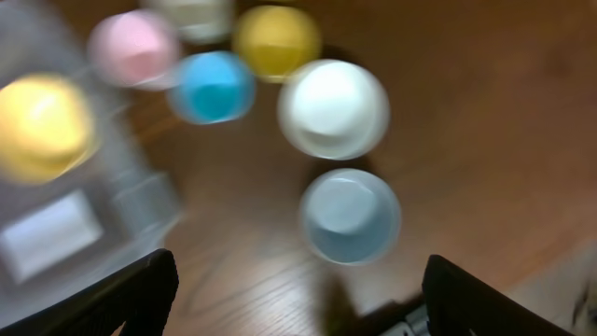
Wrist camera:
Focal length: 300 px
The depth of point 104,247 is 41.4cm.
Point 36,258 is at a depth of 41.1cm.
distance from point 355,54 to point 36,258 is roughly 51.7cm
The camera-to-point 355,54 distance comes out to 40.8cm.
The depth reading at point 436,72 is 41.1cm.
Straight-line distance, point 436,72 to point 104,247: 51.6cm.
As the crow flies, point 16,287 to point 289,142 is 42.5cm.
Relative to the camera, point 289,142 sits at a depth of 41.3cm.
